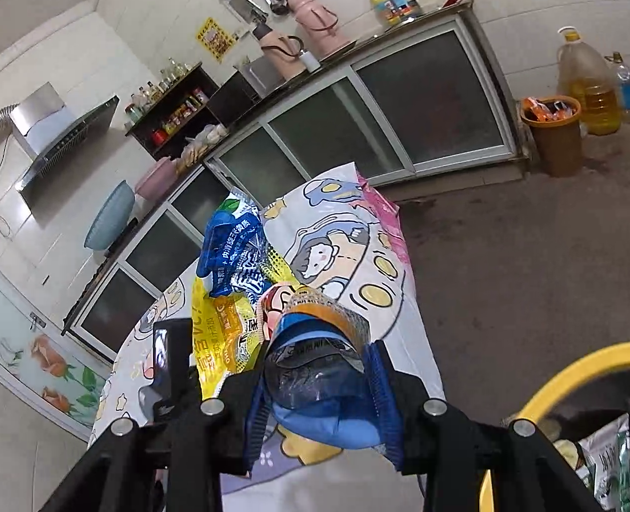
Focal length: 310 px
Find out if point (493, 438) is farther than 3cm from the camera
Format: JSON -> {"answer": true}
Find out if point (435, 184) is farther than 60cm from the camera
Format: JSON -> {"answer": true}
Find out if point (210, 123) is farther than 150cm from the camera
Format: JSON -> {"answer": true}
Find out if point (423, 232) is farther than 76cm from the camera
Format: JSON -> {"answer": true}
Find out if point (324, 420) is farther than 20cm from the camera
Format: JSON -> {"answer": false}
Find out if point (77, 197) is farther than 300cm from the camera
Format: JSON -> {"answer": false}
